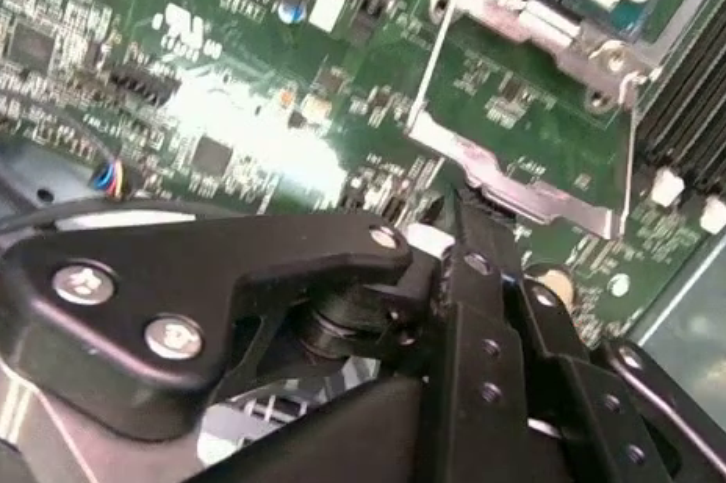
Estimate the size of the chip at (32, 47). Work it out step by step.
Physical size ≈ 1.3 cm
Edge pixels: (9, 40), (52, 54)
Apparent size = √((52 − 9)² + (54 − 40)²) = 45 px
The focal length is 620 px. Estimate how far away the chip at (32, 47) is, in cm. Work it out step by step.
Depth = focal length × physical size ÷ apparent size = 620 × 1.3 ÷ 45 = 17.9 cm
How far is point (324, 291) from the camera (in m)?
0.105
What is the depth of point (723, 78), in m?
0.192
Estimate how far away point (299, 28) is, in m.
0.182
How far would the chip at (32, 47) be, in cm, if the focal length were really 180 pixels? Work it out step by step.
Depth = focal length × physical size ÷ apparent size = 180 × 1.3 ÷ 45 = 5.2 cm
